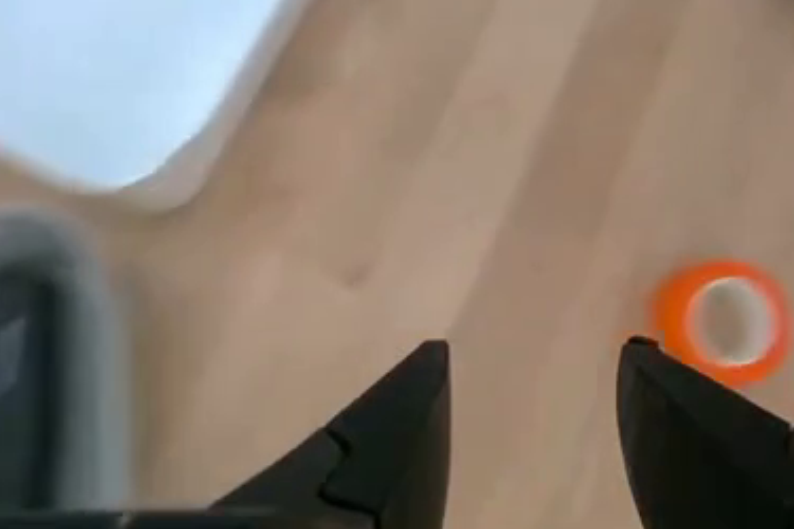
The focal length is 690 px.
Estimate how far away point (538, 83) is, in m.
0.356
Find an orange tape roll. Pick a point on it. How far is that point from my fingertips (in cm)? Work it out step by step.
Where the fingertips would meet: pixel (530, 363), depth ~ 11.0 cm
Orange tape roll: pixel (737, 365), depth ~ 32.3 cm
Forward = object depth - fingertip depth = 32.3 - 11.0 = 21.3 cm
Right of the fingertips ~ 11.8 cm
Down from the fingertips ~ 3.8 cm
Distance = sqrt(forward**2 + right**2 + down**2) = sqrt(21.3**2 + 11.8**2 + 3.8**2) = 24.6 cm
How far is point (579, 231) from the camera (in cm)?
34.6
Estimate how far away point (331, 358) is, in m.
0.312
